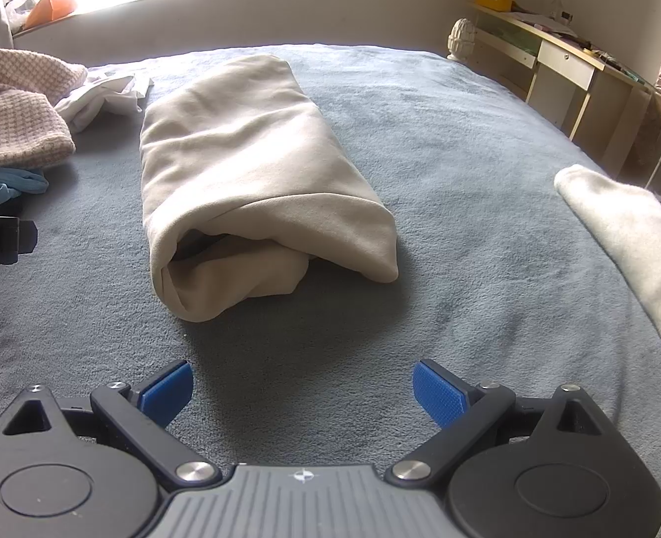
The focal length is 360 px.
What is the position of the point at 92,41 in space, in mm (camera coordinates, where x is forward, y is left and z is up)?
(1125, 999, 997)

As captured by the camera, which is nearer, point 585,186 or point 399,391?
point 399,391

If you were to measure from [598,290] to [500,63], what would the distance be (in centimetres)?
143.3

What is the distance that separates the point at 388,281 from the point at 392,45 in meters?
1.562

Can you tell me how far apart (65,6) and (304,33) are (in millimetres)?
1134

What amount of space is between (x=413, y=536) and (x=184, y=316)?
0.241m

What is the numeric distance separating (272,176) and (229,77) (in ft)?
0.930

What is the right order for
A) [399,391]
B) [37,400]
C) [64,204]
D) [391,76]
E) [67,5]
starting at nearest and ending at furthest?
1. [37,400]
2. [399,391]
3. [64,204]
4. [391,76]
5. [67,5]

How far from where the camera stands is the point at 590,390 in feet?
0.861

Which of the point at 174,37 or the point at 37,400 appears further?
the point at 174,37

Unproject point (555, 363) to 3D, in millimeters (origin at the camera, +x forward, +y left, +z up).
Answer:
(281, -204, -83)

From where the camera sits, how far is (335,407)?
246 mm

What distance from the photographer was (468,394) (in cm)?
9.6

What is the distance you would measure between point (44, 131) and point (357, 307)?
1.583 ft

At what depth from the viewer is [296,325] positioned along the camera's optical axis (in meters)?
0.287

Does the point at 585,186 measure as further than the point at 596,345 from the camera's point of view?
Yes

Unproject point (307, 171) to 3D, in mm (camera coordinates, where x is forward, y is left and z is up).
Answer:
(322, 20, 86)

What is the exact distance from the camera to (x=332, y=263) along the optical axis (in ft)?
1.098

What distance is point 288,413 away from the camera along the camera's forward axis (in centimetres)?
23.8

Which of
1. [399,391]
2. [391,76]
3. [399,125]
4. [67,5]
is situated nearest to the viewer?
[399,391]

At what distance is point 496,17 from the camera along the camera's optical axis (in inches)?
48.72

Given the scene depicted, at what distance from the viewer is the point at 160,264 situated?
229mm

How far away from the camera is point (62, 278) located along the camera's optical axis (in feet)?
0.952
